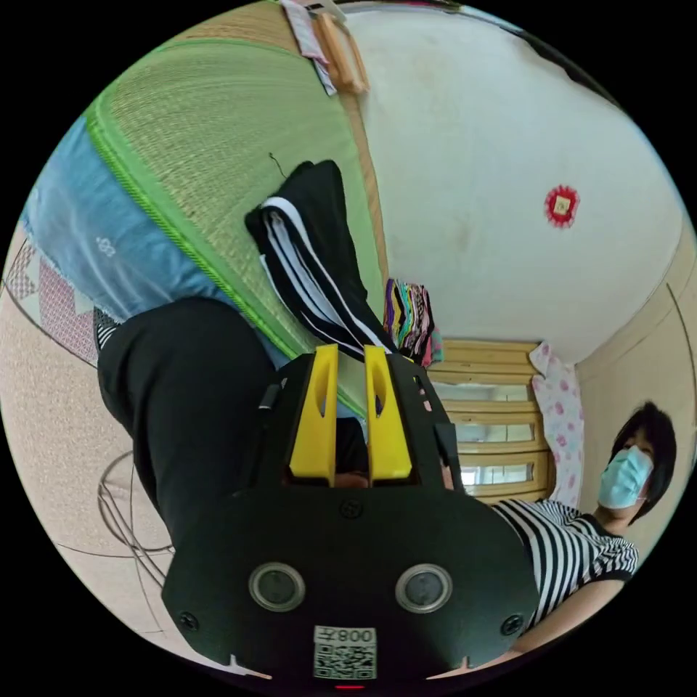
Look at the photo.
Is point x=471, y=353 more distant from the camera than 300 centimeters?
no

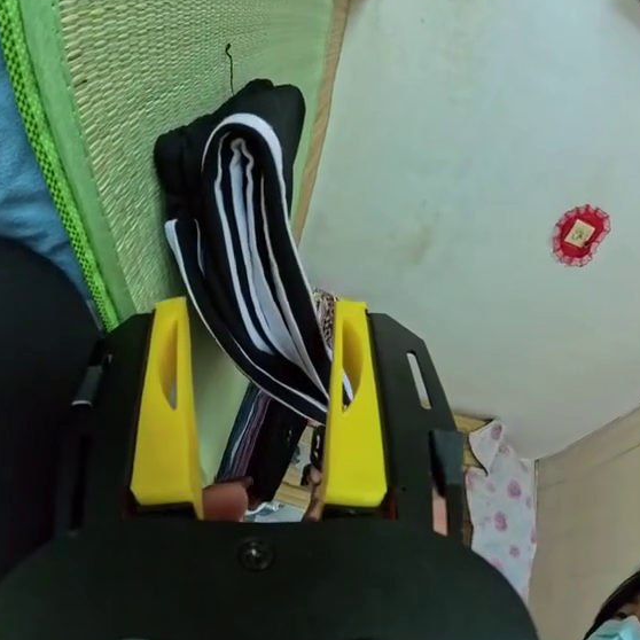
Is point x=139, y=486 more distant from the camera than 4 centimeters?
yes

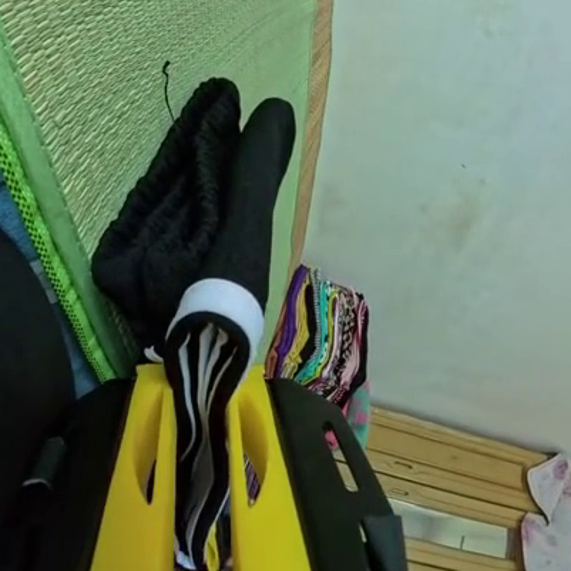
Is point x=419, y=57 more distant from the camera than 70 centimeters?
yes

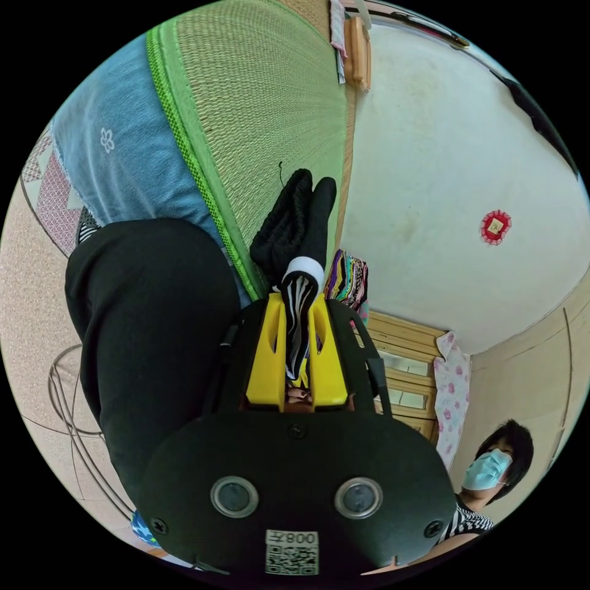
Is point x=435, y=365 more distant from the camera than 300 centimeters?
no

